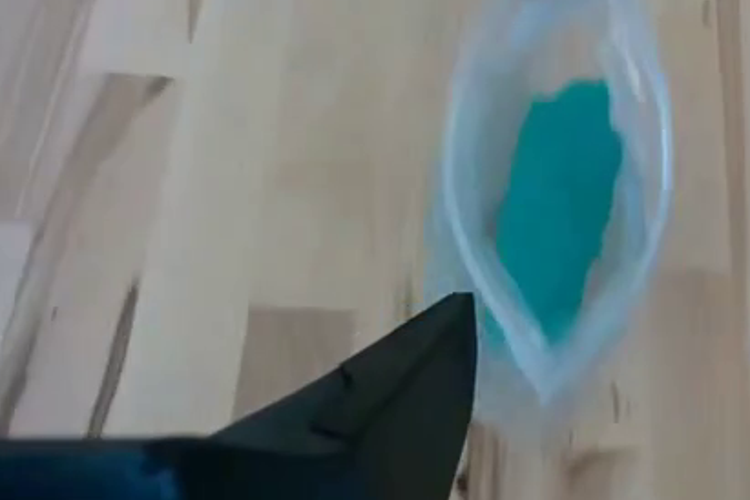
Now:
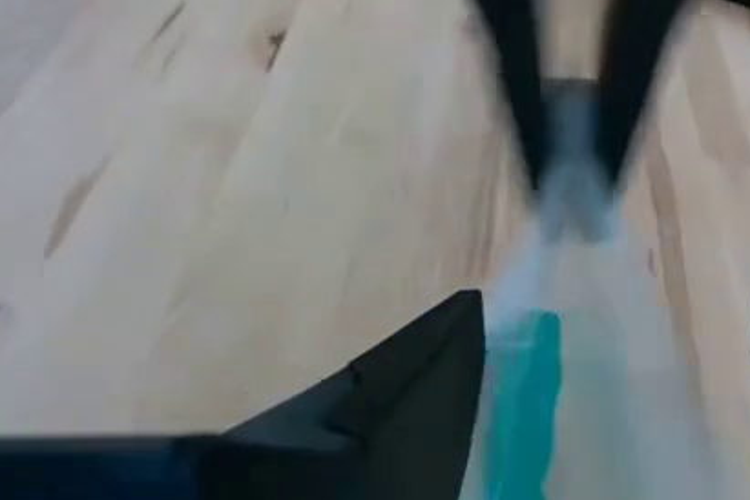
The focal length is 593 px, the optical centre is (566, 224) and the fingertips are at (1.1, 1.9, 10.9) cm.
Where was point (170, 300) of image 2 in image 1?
[292, 60]
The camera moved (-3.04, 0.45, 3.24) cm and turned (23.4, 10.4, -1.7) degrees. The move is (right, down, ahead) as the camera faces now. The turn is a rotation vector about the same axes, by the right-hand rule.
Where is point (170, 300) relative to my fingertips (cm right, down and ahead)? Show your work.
Same point in image 1: (292, 60)
Lens distortion: small, but the shift is too small to rely on once the turn is undone
Depth by eye ≈ 22.4 cm
Right of the camera = (x − centre x) × depth / focal length = (170 − 566) × 22.4 / 593 = -15.0 cm
Down from the camera = (y − centre y) × depth / focal length = (300 − 224) × 22.4 / 593 = 2.9 cm
From the fingertips = (right, down, depth) − fingertips = (-15.0, 2.9, 22.4) − (1.1, 1.9, 10.9) = (-16.1, 1.0, 11.5) cm
Would the fingertips close on that exact spot? no
